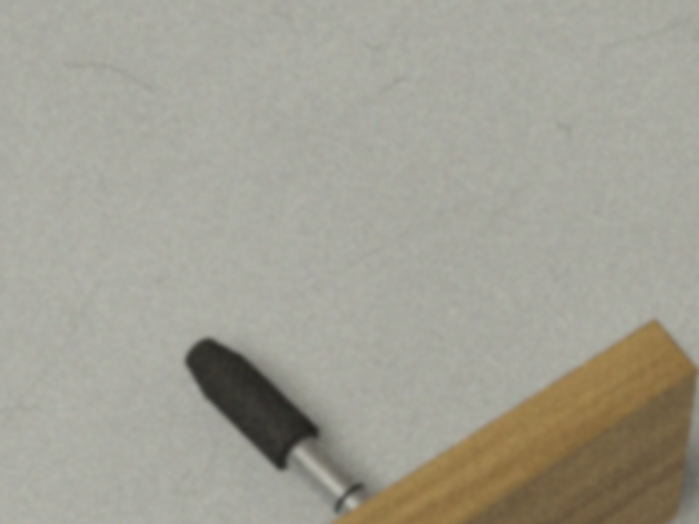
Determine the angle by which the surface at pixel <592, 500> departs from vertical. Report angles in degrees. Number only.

0

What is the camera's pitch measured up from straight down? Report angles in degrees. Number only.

31

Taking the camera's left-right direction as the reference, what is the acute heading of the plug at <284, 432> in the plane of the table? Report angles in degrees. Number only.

48

